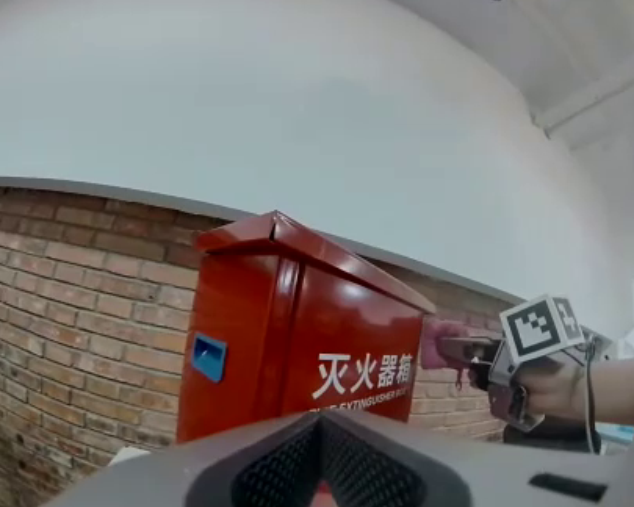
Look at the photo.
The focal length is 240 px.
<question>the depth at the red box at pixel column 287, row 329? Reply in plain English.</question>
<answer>The scene depth at the red box at pixel column 287, row 329 is 0.178 metres.</answer>
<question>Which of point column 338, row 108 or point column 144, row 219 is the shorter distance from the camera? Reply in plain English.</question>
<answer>Measured from the camera, the closer of point column 338, row 108 and point column 144, row 219 is point column 144, row 219.</answer>
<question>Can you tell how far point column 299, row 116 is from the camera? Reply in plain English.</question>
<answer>The range from the camera to point column 299, row 116 is 0.654 metres.</answer>
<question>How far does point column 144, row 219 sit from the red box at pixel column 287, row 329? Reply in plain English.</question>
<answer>The estimated distance from point column 144, row 219 to the red box at pixel column 287, row 329 is 0.660 metres.</answer>
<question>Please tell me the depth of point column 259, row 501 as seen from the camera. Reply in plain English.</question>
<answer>Along the camera's viewing axis, point column 259, row 501 is 0.050 metres out.</answer>
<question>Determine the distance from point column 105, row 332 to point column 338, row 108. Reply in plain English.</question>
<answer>The distance separating point column 105, row 332 and point column 338, row 108 is roughly 0.945 metres.</answer>
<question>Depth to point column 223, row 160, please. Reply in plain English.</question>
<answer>Looking through the camera, point column 223, row 160 is about 0.565 metres away.</answer>
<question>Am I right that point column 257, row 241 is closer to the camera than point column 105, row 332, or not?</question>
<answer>yep</answer>
